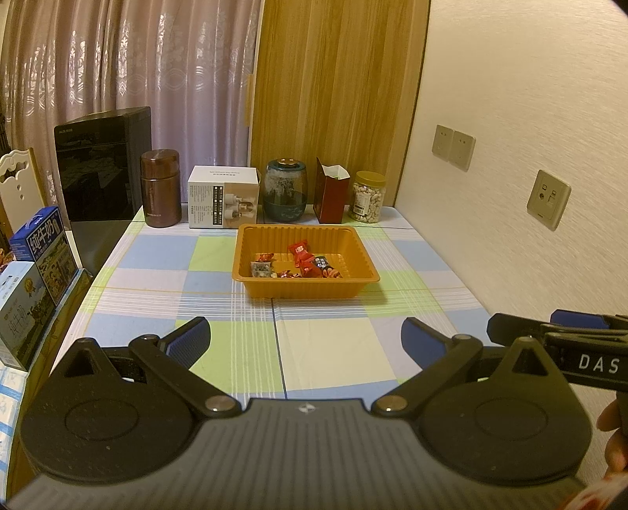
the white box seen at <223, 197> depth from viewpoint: 71.9 cm.
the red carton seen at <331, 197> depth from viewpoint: 80.3 cm.
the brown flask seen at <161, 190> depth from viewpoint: 68.2 cm.
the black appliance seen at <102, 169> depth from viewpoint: 80.1 cm.
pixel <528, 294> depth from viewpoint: 46.2 cm.
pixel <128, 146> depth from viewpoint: 79.3 cm.
